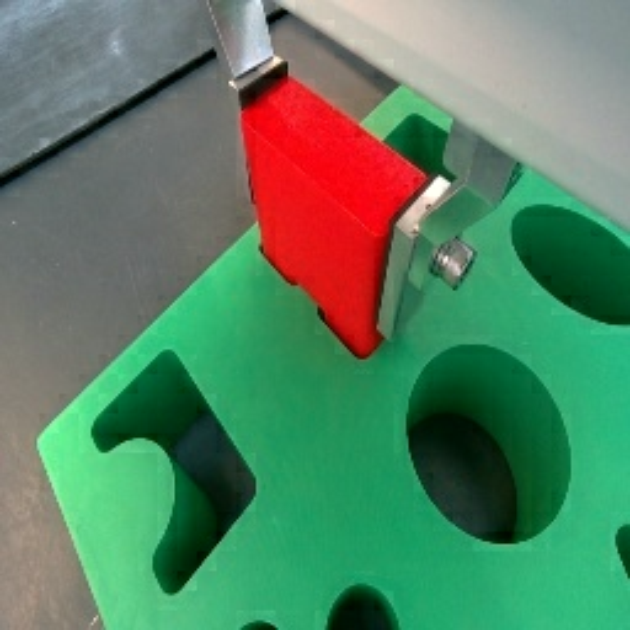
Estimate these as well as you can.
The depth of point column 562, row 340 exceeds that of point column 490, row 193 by 0.05 metres.
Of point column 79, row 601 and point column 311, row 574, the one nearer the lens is point column 311, row 574.
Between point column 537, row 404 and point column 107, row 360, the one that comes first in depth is point column 537, row 404.
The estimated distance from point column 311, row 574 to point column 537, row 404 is 0.09 metres.
